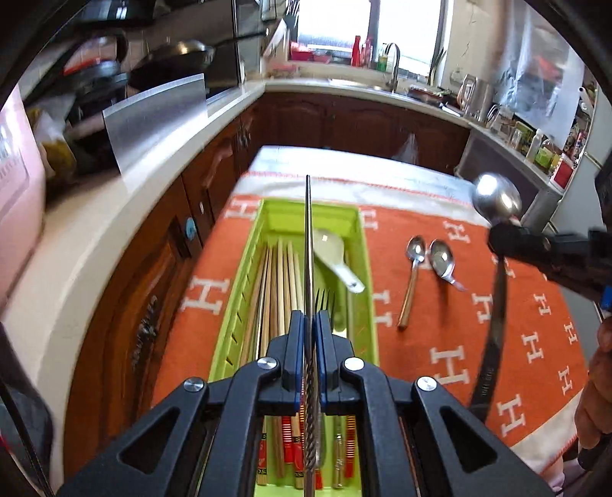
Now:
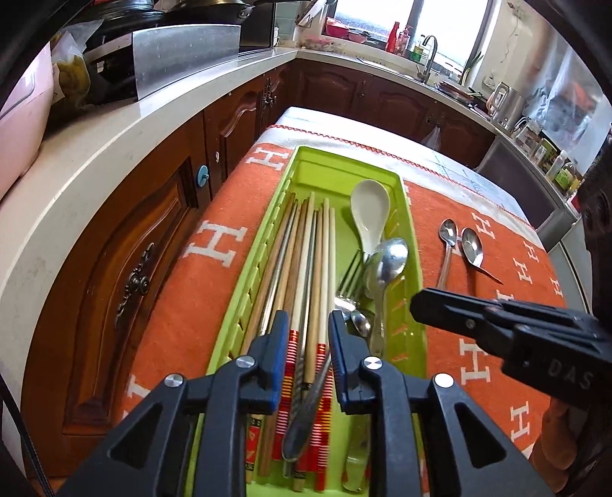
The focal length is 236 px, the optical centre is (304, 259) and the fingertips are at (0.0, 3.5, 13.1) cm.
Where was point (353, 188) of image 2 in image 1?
[317, 228]
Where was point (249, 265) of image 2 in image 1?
[229, 315]
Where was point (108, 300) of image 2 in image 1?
[125, 350]
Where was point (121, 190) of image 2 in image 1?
[123, 260]
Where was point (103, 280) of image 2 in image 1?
[118, 333]
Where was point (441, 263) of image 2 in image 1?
[408, 282]
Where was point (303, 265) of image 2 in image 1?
[281, 305]
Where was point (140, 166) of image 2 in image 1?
[135, 238]
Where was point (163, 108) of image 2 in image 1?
[145, 182]
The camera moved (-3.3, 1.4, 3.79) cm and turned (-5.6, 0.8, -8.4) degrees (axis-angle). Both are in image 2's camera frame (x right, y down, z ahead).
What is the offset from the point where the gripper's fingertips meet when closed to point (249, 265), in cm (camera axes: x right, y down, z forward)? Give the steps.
Same point in image 1: (229, 315)
Lens distortion: too large to triangulate
Depth by eye ≈ 13.4 cm
Right of the camera = (x - centre x) × depth / focal length = (249 - 304) × 13.4 / 236 = -3.1 cm
Down from the camera = (y - centre y) × depth / focal length = (265 - 259) × 13.4 / 236 = 0.3 cm
From the fingertips = (right, down, depth) - fingertips = (-3.1, 0.3, 13.4) - (0.0, 3.5, 13.1) = (-3.1, -3.2, 0.3) cm
Between the fingers? no
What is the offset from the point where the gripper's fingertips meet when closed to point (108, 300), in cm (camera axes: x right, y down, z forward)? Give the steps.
Same point in image 1: (125, 350)
Lens distortion: too large to triangulate
Depth by eye ≈ 17.2 cm
Right of the camera ≈ -19.6 cm
Down from the camera ≈ 4.1 cm
From the fingertips = (right, down, depth) - fingertips = (-19.6, 4.1, 17.2) - (0.0, 3.5, 13.1) = (-19.6, 0.6, 4.1) cm
Between the fingers? no
